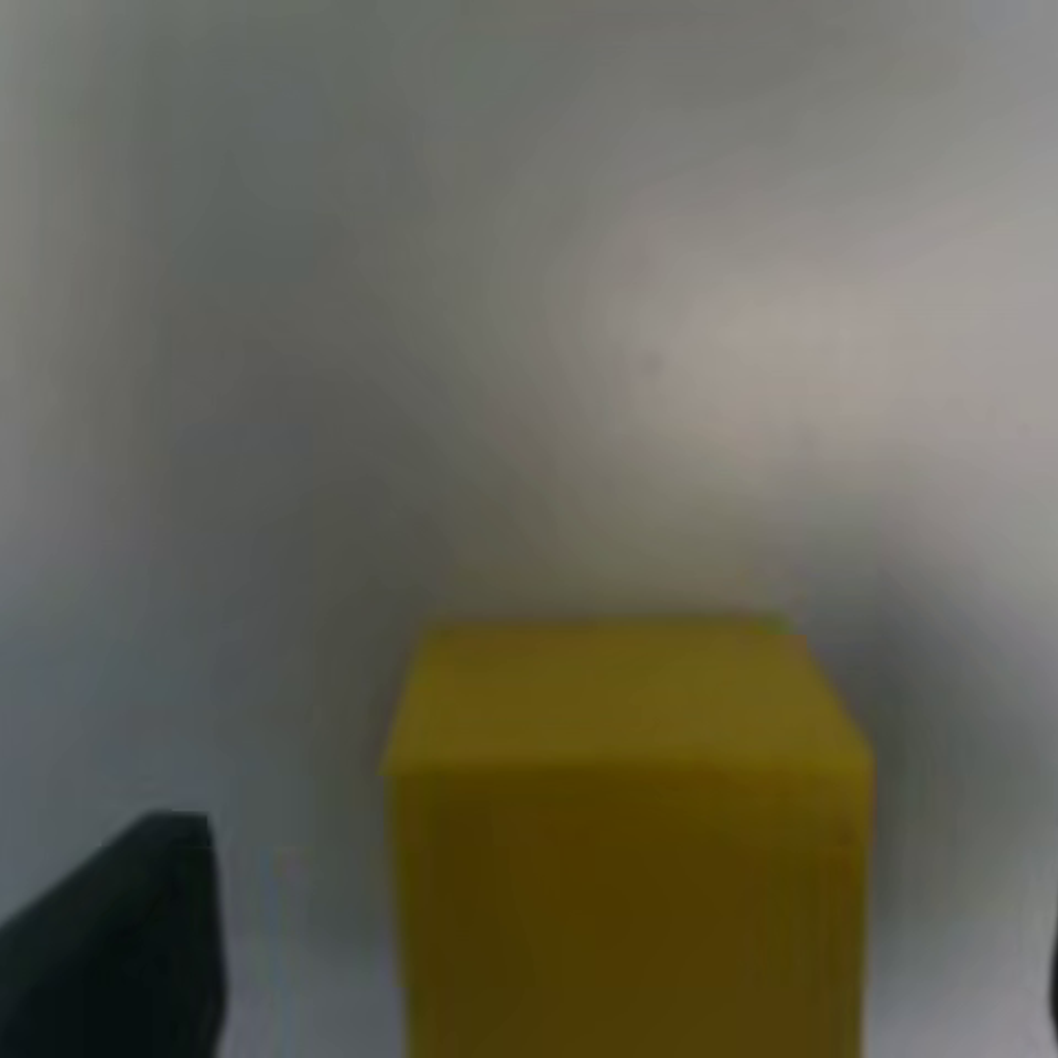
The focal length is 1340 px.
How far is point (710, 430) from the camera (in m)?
0.139
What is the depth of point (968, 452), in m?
0.142
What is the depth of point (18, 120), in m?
0.127
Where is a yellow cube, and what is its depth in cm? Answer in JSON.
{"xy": [631, 803], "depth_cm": 11.4}
